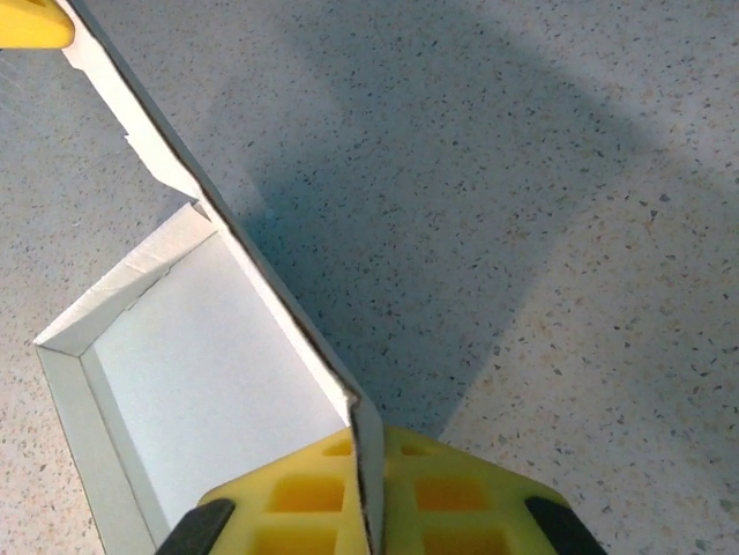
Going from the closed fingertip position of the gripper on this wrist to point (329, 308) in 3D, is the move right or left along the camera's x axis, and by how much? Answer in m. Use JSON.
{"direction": "left", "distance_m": 0.025}

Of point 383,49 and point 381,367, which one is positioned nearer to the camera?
point 381,367

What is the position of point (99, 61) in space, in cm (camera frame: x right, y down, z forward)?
(-10.7, -8.7, 17.7)

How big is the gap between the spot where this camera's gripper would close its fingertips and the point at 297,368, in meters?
0.16

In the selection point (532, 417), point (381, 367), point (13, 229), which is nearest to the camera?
point (532, 417)

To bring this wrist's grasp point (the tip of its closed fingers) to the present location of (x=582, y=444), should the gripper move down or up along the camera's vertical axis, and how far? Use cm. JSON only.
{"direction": "down", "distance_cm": 3.4}

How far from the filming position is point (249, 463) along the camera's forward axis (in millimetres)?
237

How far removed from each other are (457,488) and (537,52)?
265 millimetres

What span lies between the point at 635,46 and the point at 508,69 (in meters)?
0.07

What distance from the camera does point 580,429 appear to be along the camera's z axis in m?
0.19

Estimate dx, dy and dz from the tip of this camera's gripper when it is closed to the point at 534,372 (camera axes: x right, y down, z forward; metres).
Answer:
(0.073, 0.007, 0.113)

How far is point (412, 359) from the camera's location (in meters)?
0.23

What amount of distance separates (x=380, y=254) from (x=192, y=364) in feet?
0.43

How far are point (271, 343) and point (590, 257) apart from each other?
0.564ft

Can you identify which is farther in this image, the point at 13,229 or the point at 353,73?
the point at 13,229

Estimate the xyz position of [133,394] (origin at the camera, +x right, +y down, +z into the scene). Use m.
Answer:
(-0.148, 0.070, 0.278)

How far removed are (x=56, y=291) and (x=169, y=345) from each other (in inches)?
5.44

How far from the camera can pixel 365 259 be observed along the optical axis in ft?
0.84

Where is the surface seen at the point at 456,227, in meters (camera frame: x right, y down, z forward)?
(0.046, -0.030, 0.243)

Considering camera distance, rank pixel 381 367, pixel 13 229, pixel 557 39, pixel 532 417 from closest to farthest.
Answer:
pixel 532 417, pixel 381 367, pixel 557 39, pixel 13 229

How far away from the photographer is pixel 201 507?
61 mm

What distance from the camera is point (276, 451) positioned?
23.4 centimetres

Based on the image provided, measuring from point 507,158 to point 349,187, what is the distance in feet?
0.31

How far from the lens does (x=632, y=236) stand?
0.21 metres

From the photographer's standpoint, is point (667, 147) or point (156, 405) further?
point (156, 405)

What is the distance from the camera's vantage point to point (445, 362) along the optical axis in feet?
0.73

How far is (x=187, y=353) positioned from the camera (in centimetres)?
27.3
